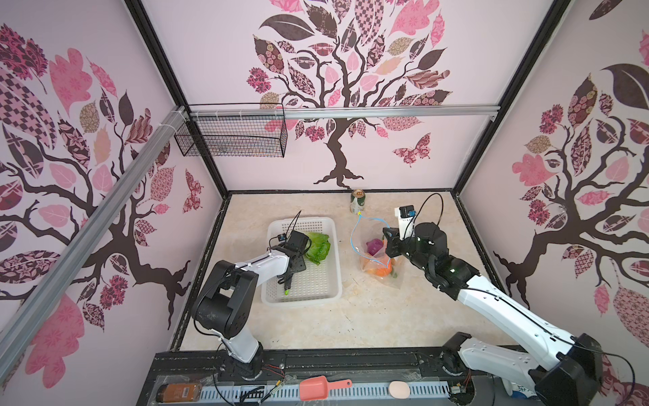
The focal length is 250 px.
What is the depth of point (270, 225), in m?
0.990
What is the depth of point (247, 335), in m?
0.595
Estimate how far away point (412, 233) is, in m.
0.690
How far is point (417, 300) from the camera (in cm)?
89.5
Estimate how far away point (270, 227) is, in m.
0.981
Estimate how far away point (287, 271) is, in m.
0.697
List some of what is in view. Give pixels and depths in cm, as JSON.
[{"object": "green beverage can", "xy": [359, 194], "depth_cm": 107.5}]
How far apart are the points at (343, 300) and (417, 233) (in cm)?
44.2
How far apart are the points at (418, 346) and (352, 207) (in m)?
0.586
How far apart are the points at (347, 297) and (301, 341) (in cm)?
21.7
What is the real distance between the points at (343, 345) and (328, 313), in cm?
11.4
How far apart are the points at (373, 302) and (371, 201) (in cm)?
49.8
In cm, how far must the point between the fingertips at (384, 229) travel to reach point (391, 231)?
6.5
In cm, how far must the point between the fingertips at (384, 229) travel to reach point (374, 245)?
16.3
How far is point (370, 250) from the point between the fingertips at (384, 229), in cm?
17.6
